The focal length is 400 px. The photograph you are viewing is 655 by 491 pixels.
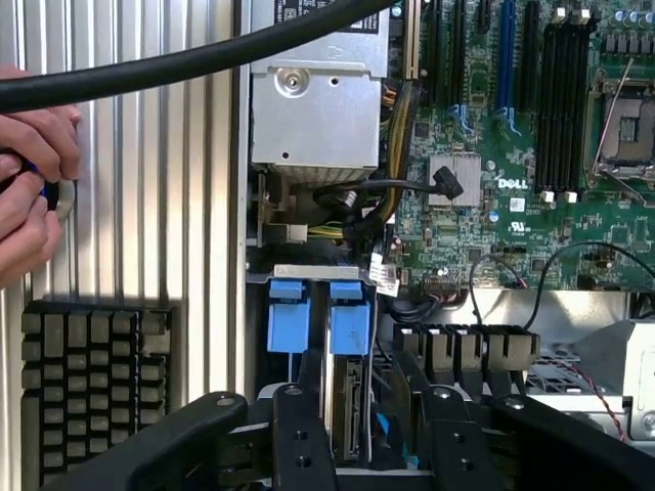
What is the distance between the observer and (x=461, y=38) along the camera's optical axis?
33.5 cm

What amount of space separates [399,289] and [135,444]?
0.29 m

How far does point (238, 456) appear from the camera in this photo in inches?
3.85

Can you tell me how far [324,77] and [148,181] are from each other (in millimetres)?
231

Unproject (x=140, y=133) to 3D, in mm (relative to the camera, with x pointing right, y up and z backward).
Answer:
(-166, 104, -356)

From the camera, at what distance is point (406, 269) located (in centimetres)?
35.5

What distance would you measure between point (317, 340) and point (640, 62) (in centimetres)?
37.1

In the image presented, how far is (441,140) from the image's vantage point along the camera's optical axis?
34.7 cm

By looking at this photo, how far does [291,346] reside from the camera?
0.21m

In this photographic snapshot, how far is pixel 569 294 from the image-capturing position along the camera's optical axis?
1.227 ft

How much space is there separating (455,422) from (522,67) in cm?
34.8

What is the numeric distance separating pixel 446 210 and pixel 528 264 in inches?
3.56

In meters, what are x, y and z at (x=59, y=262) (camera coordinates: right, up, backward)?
(-0.243, -0.011, -0.362)

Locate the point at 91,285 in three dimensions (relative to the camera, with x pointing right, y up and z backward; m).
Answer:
(-0.215, -0.033, -0.364)

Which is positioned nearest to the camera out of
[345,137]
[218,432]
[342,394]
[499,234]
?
[218,432]

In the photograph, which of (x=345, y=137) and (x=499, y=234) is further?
(x=499, y=234)

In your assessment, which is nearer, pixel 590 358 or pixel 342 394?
pixel 342 394

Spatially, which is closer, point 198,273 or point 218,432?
point 218,432

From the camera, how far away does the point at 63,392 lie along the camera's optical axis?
338 millimetres

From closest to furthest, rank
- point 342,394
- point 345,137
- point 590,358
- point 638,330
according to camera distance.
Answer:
point 345,137
point 342,394
point 638,330
point 590,358

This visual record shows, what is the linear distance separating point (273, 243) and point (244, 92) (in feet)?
0.30

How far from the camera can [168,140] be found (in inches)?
14.08

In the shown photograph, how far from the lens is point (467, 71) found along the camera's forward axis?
1.125 ft
